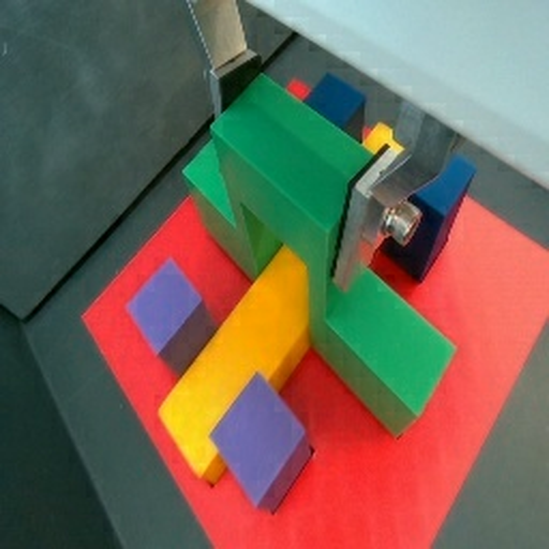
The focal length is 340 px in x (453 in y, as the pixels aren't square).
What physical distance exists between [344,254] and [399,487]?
0.107 m

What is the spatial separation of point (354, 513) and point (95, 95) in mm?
339

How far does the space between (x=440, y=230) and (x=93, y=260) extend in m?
0.307

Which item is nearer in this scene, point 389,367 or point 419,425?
point 389,367

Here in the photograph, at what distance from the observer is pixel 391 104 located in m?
0.346

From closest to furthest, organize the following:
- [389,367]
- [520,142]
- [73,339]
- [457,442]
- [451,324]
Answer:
[520,142] → [389,367] → [457,442] → [451,324] → [73,339]

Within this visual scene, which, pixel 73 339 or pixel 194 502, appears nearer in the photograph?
pixel 194 502

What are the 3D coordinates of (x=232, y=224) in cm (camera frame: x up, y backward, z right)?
(2.3, -19.7, -2.1)

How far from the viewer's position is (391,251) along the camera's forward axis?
0.216m

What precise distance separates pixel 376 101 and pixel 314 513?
303 millimetres

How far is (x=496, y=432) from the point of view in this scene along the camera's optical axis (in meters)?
0.223

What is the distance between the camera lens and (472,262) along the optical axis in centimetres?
21.2

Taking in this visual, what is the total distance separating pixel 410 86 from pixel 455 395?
0.162m

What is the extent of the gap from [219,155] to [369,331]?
9.4 centimetres

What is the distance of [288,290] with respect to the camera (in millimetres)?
194

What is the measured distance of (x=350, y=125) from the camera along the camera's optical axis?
8.08 inches

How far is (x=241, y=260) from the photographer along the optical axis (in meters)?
0.223

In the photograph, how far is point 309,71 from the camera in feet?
1.255

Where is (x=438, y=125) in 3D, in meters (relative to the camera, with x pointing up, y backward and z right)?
(0.030, -0.086, 0.044)

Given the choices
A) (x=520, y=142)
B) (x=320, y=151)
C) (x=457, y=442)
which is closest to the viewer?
(x=520, y=142)

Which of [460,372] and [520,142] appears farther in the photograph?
[460,372]

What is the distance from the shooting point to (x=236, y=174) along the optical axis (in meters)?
0.149

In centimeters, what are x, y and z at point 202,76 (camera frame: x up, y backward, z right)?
(16.2, -36.0, -7.0)
